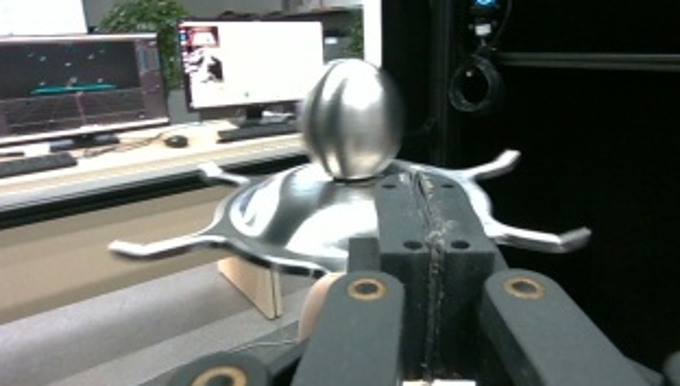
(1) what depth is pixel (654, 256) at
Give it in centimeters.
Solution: 113.2 cm
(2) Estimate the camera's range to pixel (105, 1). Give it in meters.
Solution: 4.965 m
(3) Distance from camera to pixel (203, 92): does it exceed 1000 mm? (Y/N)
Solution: Y
